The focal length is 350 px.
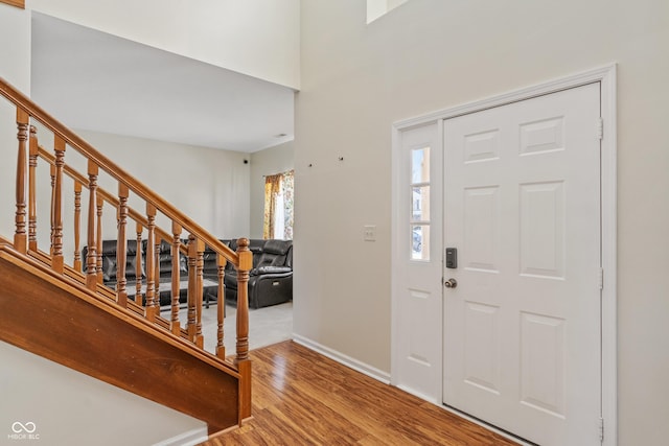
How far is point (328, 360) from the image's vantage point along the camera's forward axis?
10.5ft

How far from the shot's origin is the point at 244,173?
7.49 meters

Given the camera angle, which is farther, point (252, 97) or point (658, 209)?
point (252, 97)

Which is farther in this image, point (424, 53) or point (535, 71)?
point (424, 53)

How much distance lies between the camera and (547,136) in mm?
1922

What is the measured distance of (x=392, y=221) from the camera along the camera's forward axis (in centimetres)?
271

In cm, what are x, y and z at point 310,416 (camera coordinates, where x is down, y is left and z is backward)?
(125, 15, -227)

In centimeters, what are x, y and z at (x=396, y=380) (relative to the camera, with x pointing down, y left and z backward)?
(120, -47, -267)

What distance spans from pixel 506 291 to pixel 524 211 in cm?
49

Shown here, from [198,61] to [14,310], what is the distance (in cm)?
232

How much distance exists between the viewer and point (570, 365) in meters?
1.86

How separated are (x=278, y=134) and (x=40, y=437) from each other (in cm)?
502

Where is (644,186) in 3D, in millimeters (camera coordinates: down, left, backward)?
(-170, -1444, -1636)

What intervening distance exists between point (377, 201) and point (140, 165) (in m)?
5.08

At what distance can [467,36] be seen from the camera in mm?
2266

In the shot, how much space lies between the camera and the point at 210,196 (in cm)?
701

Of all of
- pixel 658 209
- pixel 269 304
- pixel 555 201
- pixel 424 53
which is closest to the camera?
pixel 658 209

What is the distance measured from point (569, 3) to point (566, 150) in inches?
30.7

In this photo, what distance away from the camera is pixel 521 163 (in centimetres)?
201

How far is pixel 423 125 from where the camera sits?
2529mm

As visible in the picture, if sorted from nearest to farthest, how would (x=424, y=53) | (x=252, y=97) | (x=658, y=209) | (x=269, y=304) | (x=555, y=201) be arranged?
(x=658, y=209), (x=555, y=201), (x=424, y=53), (x=252, y=97), (x=269, y=304)

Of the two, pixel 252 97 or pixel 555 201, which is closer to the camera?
pixel 555 201

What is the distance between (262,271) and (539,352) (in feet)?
13.2
